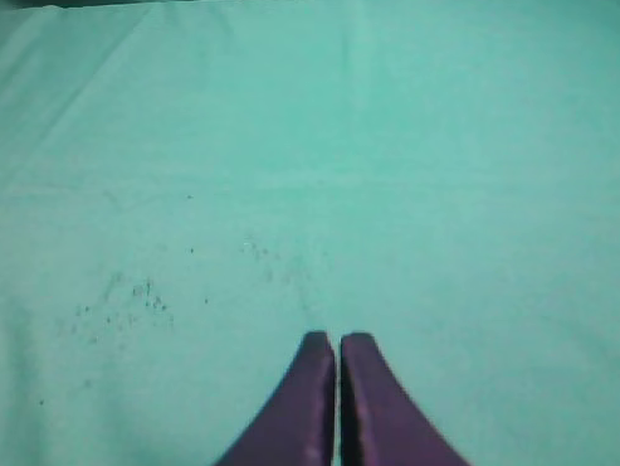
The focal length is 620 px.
Please tell me the depth of the surface at (331, 195) as seen from the camera. (Unit: centimetres) Round it. Answer in JSON.
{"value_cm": 38}

Please tell me the depth of the surface at (341, 380) as seen from the camera. (Unit: centimetres) Round it. Answer in JSON.
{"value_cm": 10}

Please tell me the depth of the surface at (170, 161) as seen from the camera. (Unit: centimetres) Round it. Answer in JSON.
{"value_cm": 44}

